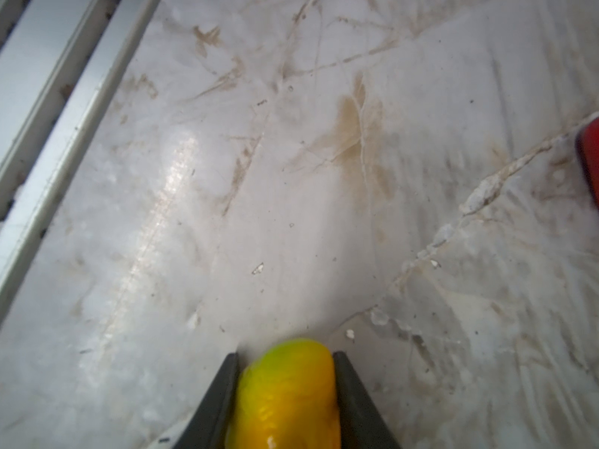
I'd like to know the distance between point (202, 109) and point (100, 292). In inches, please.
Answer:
About 3.1 in
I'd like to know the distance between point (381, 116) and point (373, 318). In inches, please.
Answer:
About 3.5 in
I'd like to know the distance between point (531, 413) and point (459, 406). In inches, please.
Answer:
About 1.4 in
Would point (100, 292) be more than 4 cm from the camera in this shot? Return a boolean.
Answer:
True
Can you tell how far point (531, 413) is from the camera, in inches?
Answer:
About 4.9 in
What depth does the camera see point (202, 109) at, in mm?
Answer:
About 106 mm
